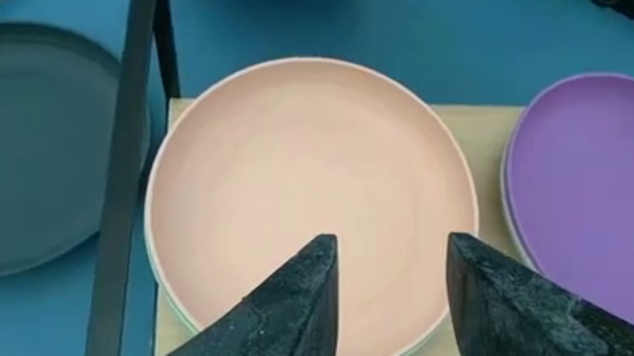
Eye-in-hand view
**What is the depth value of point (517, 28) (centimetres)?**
50.9 cm

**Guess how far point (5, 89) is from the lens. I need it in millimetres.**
396 mm

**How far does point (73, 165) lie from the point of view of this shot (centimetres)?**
37.9 cm

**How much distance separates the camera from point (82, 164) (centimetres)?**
38.1 cm

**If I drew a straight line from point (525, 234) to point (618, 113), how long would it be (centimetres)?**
13.8 cm

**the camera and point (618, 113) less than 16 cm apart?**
No

